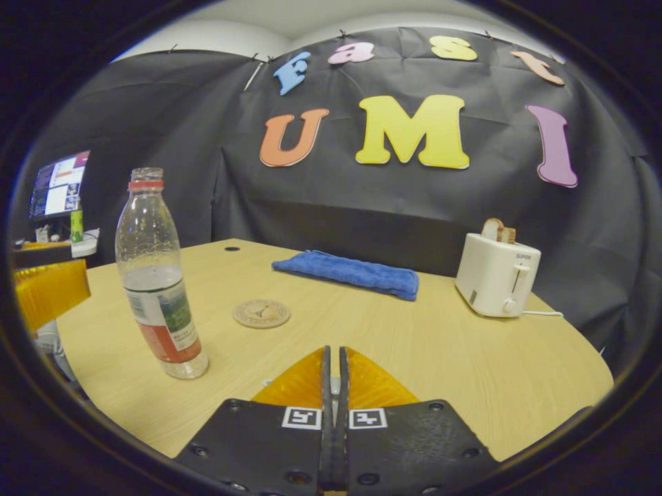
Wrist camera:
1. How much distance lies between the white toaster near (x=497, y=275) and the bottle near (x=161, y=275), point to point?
Around 46.2 centimetres.
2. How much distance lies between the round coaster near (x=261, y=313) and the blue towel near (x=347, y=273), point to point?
Around 23.3 centimetres.
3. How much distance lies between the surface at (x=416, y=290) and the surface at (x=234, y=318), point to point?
Around 35.3 centimetres.
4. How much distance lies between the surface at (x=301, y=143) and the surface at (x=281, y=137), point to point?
Around 11.8 centimetres.
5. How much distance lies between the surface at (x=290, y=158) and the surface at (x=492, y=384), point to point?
Around 87.9 centimetres.
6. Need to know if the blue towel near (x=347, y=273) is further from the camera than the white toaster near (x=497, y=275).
Yep.
